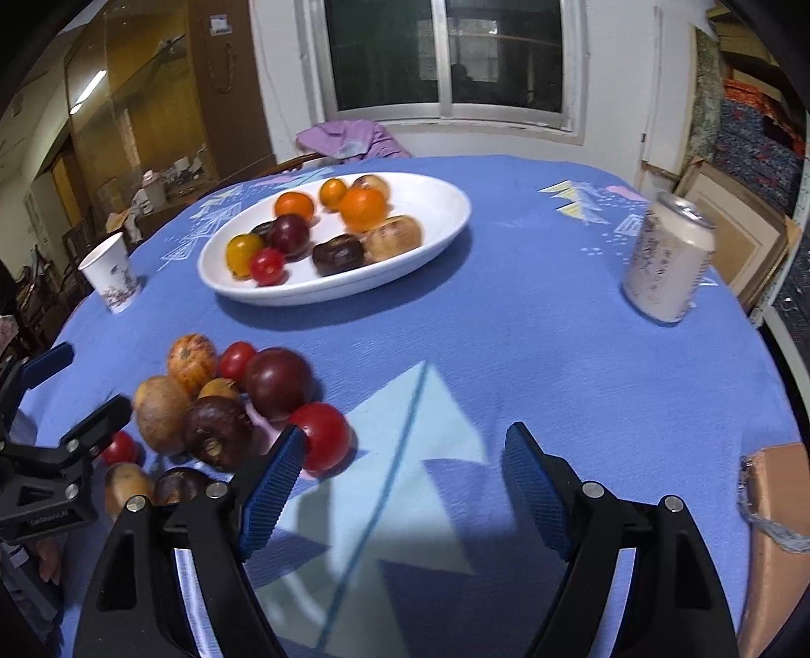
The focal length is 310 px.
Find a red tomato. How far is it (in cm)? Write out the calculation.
Position in the image: (324, 425)
Opposite edges: (311, 402), (333, 467)
Apparent span = sqrt((333 - 311)^2 + (467 - 402)^2) = 69 px
Real span ≈ 3.0 cm
Distance from the camera = focal length * real span / apparent span = 310 * 3.0 / 69 = 13.5 cm
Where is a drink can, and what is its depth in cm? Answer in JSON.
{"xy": [667, 273], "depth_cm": 15.8}
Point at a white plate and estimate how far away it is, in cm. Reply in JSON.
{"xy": [440, 206], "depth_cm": 28.7}
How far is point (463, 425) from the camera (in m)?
0.151
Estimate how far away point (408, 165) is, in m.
0.445
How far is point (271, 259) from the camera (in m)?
0.218
